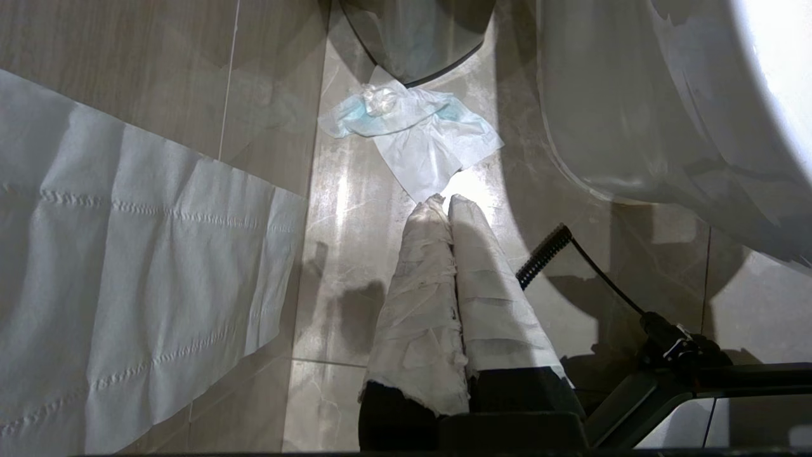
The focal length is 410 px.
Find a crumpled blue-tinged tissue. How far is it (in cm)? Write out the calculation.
Position in the image: (412, 127)
Endpoints: (386, 163), (440, 92)
Span in pixels = √((440 - 386)² + (163 - 92)²) = 89 px
Actual span ≈ 13.8 cm
Distance = focal length × actual span / span in pixels = 410 × 13.8 / 89 = 63.6 cm
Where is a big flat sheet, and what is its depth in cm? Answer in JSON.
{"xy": [127, 285], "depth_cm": 13.2}
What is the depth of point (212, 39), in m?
0.331
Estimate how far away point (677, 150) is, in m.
0.328
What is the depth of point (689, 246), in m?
0.626
